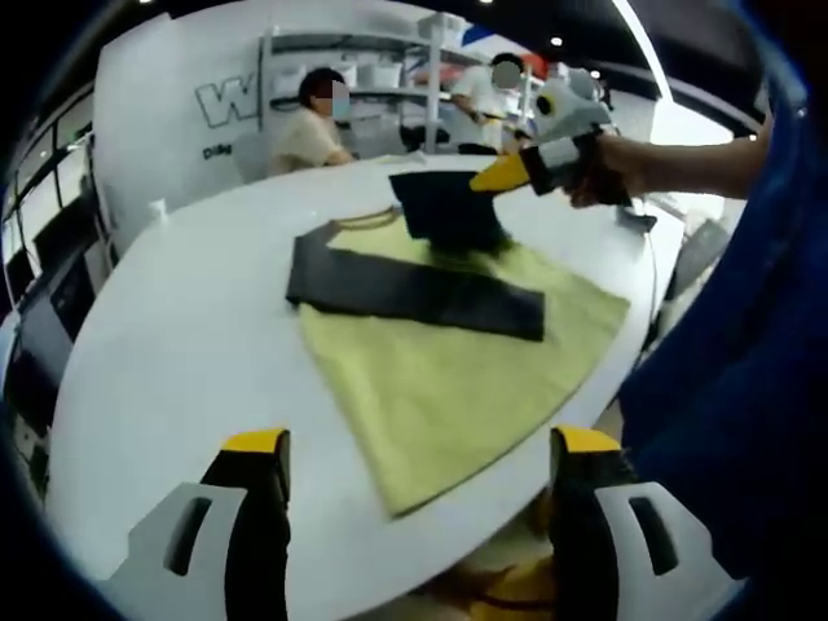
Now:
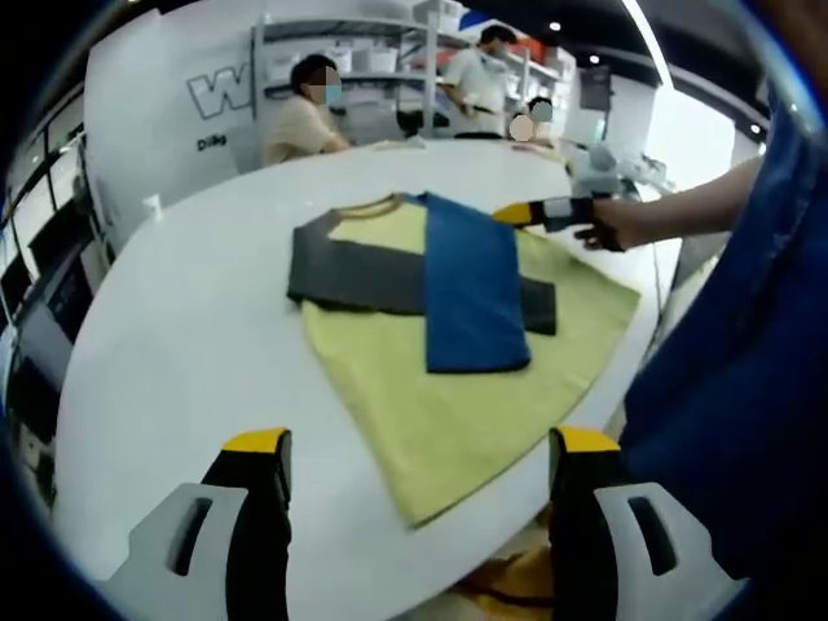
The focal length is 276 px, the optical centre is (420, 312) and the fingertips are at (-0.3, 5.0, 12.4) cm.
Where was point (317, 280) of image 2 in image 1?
[315, 284]
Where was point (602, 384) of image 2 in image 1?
[588, 388]
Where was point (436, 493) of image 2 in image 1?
[419, 486]
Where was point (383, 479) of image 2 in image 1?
[369, 472]
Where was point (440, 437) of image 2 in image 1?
[426, 435]
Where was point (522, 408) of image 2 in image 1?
[506, 408]
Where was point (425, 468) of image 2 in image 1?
[409, 463]
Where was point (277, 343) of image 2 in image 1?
[275, 343]
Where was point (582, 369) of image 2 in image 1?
[568, 373]
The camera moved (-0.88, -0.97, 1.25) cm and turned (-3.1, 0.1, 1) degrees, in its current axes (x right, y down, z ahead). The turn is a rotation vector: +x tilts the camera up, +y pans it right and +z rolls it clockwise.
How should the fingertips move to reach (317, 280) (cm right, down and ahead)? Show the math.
Match in image 1: (315, 284)
Lens distortion: small
With the camera's turn undone = (315, 284) rotated by (3.1, -0.1, -1) degrees = (313, 271)
Disparity in y = 271 - 280 = -9 px, too small to triangulate
Depth ≈ 28.4 cm
Right of the camera ≈ -11.2 cm
Down from the camera ≈ -3.5 cm
Offset = (right, down, depth) - fingertips = (-11.2, -3.5, 28.4) - (-0.3, 5.0, 12.4) = (-10.9, -8.5, 16.0) cm
If I closed now, would that point be between the fingertips? no
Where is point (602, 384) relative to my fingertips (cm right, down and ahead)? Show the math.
Match in image 1: (588, 388)
Lens distortion: too large to triangulate
Depth ≈ 20.5 cm
Right of the camera ≈ 16.5 cm
Down from the camera ≈ 6.6 cm
Offset = (right, down, depth) - fingertips = (16.5, 6.6, 20.5) - (-0.3, 5.0, 12.4) = (16.8, 1.6, 8.1) cm
If I closed now, would that point be between the fingertips? no
